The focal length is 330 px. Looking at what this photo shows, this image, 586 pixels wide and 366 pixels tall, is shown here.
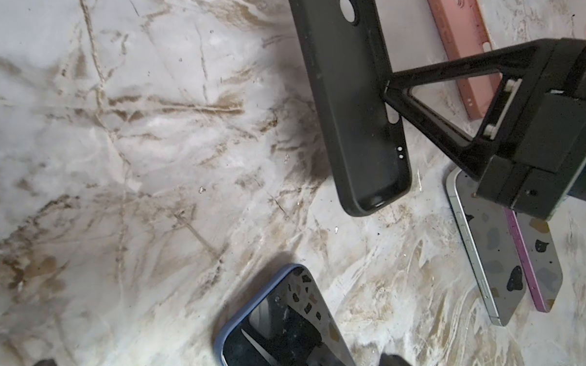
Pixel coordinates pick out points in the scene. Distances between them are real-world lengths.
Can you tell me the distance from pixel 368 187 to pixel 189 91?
119 mm

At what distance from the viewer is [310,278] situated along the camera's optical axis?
7.86 inches

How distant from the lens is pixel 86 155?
0.439 ft

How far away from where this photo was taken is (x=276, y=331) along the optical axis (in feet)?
0.59

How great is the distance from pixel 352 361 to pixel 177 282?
0.12 m

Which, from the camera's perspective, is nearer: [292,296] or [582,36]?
[292,296]

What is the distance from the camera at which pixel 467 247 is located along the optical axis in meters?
0.34

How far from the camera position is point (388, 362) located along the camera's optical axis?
9.5 cm

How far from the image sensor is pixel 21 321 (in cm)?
10.9

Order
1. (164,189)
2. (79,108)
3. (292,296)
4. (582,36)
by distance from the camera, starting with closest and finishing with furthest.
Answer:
(79,108) < (164,189) < (292,296) < (582,36)

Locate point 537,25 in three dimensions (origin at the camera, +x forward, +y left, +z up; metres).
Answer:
(0.559, -0.330, 0.207)

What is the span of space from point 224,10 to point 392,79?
0.372 feet

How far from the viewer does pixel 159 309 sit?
0.15m

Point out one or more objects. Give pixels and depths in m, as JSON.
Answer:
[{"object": "pink case", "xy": [459, 37], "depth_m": 0.388}]

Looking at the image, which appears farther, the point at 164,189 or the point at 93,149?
the point at 164,189

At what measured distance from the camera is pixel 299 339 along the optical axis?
0.620 ft

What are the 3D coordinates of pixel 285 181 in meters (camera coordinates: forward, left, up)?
(0.211, 0.007, 0.000)

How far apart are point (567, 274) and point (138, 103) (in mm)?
550
